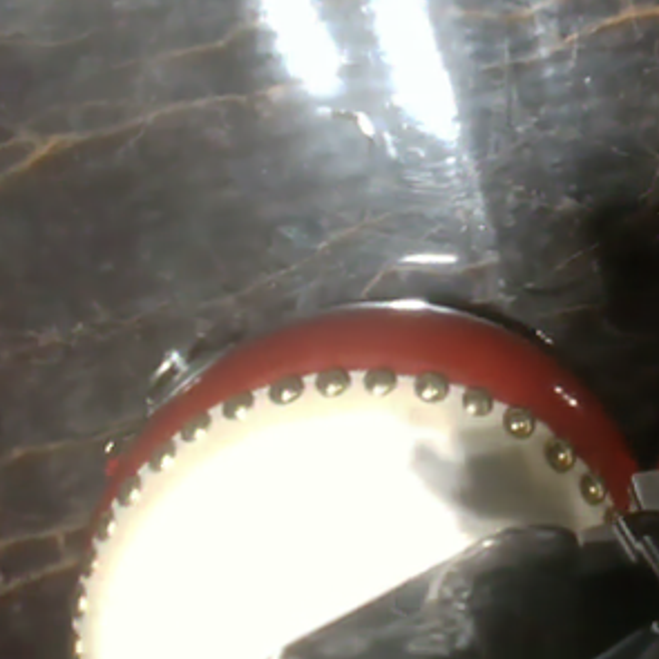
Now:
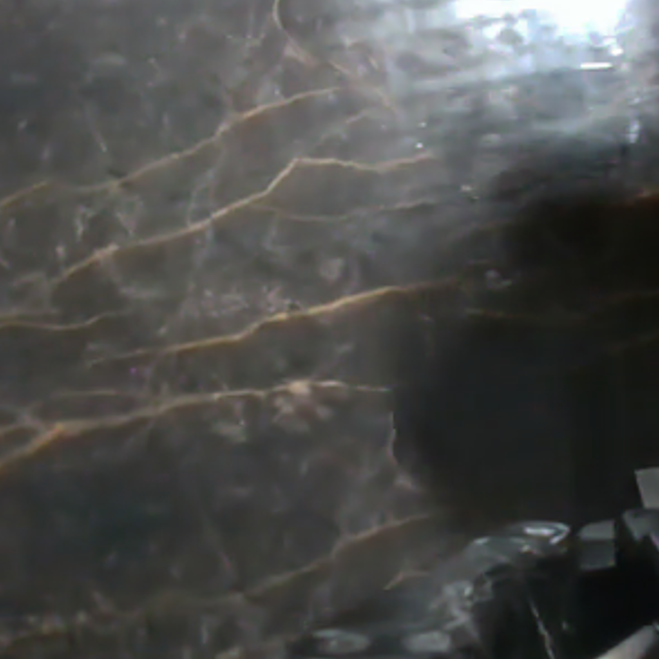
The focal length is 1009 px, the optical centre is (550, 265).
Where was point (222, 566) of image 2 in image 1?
out of view
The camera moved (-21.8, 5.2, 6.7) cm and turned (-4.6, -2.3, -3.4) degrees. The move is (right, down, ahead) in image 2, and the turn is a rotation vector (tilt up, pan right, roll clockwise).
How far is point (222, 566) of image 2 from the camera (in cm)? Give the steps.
In image 1: out of view, so can't triangulate
Depth ~ 35.0 cm
